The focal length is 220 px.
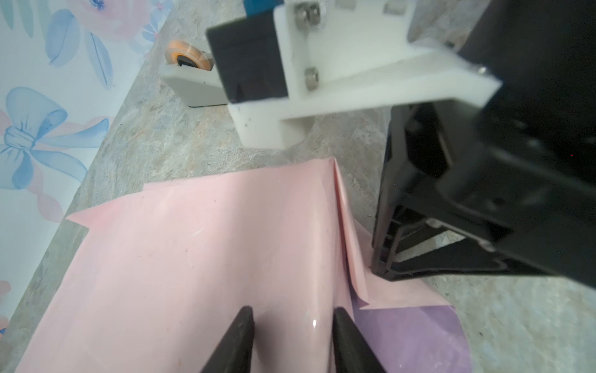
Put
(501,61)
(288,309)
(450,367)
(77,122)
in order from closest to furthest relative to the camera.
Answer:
(501,61) → (288,309) → (450,367) → (77,122)

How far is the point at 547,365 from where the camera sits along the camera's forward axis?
0.109 m

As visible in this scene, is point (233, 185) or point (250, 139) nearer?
point (250, 139)

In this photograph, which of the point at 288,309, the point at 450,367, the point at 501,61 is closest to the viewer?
the point at 501,61

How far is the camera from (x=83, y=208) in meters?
0.334

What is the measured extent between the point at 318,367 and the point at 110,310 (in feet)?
0.441

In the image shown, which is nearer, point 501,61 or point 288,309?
point 501,61

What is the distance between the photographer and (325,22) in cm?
7.1

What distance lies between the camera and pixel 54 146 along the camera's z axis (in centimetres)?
36.1

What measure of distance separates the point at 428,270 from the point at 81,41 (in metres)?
0.584

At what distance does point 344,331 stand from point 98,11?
0.597 metres

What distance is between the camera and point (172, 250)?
0.420ft

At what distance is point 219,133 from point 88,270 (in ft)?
0.557

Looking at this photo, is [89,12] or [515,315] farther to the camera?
[89,12]

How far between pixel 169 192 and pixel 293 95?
0.383 feet

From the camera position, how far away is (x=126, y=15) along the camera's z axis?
1.398ft

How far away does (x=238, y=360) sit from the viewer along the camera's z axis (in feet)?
0.225

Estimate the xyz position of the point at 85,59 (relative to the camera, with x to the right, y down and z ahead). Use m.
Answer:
(-0.374, -0.208, 0.384)

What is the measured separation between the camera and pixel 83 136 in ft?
1.277

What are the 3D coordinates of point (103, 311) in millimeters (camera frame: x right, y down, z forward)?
(-121, 72, 133)

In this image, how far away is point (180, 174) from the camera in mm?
269

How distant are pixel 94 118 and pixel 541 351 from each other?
609 mm

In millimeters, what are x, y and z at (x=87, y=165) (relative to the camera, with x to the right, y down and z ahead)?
(-386, -36, 396)
